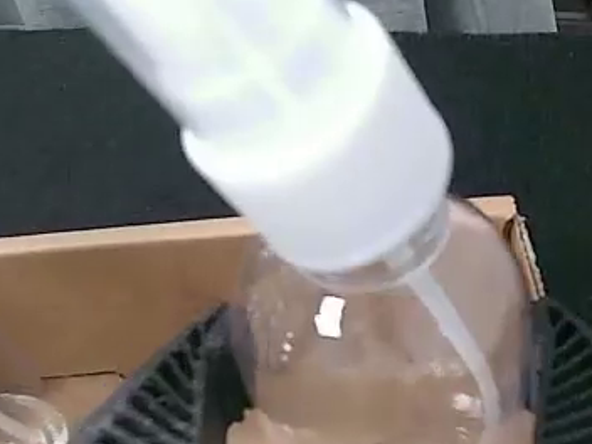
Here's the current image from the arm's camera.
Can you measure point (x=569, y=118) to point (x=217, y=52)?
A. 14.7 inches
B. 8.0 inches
B. 8.0 inches
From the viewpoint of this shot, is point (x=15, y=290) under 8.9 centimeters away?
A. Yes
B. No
B. No
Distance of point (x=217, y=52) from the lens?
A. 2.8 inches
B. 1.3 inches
A. 2.8 inches
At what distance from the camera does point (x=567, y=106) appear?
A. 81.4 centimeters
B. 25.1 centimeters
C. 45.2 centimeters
B. 25.1 centimeters
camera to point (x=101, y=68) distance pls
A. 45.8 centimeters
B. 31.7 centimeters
B. 31.7 centimeters
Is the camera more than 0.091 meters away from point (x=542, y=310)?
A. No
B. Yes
B. Yes
